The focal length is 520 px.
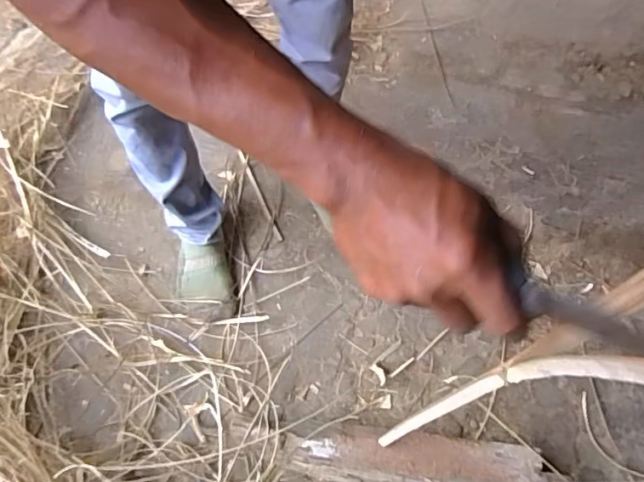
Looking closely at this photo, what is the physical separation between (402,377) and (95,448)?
1.713ft

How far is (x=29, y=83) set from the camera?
1.031 m

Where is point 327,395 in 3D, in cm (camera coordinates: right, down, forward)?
(0.9, 26.5, 88.9)

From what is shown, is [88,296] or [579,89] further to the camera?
[579,89]

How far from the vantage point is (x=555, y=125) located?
113.8 cm

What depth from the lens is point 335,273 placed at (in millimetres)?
978

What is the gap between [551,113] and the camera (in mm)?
1150

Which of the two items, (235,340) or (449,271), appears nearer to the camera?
(449,271)

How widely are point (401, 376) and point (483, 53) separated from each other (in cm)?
75.2

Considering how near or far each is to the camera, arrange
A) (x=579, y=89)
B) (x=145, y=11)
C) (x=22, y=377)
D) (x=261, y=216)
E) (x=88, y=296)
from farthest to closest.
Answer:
(x=579, y=89) → (x=261, y=216) → (x=88, y=296) → (x=22, y=377) → (x=145, y=11)

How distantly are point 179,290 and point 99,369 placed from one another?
0.187m

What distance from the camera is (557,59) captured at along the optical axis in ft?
3.975

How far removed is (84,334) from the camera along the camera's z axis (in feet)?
2.924

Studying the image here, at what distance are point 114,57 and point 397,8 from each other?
1105 millimetres

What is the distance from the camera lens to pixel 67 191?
1.005 meters

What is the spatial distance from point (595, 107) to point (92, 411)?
116.9 centimetres

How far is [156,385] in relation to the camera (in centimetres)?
85.6

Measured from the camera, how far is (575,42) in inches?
48.21

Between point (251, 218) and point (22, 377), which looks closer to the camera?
point (22, 377)

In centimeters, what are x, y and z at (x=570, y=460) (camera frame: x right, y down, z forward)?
(40.4, 35.8, 85.7)

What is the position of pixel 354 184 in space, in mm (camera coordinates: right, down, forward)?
(18, -32, 306)

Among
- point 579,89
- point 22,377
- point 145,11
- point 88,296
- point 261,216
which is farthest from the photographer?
point 579,89

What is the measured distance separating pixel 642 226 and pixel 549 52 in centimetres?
44.9
